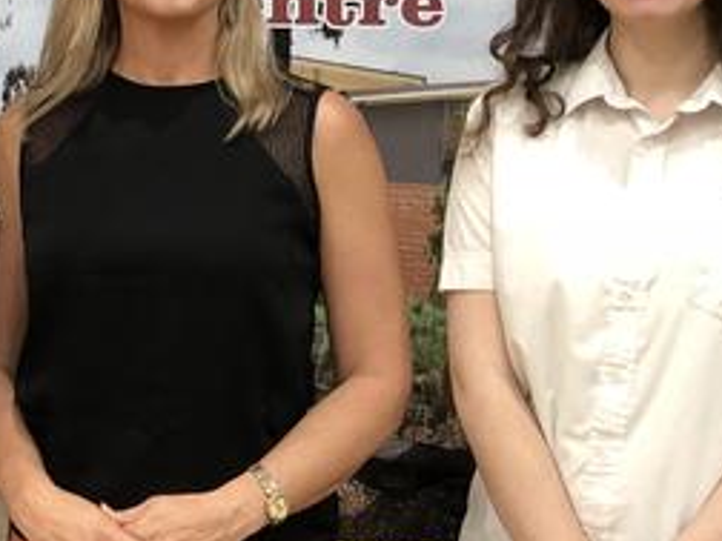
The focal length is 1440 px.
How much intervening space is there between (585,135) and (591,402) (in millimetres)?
319

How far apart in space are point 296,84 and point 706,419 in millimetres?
643

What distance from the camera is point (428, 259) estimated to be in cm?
271

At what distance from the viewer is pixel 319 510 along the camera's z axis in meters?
1.85

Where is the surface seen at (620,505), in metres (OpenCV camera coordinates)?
(0.29, 0.27, 1.68)

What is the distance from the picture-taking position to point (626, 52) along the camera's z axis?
1777 mm

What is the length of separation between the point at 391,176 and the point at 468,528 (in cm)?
101

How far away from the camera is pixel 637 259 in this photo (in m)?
1.67

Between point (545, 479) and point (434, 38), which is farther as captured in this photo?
point (434, 38)

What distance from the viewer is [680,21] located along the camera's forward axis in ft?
5.79

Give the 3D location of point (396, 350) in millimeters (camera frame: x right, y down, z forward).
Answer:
(44, 101, 1834)

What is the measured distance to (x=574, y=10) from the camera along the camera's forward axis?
1.85m

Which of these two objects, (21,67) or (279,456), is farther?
(21,67)

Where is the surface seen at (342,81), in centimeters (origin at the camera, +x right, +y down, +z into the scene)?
(-4, -36, 271)

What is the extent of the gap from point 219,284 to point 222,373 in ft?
0.36

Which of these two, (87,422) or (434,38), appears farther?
(434,38)

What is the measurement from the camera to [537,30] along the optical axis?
186 cm

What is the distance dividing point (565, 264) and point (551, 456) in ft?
0.74

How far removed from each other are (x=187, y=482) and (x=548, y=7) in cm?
76

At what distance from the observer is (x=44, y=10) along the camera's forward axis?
268 cm

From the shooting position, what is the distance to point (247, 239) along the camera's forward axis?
5.68ft
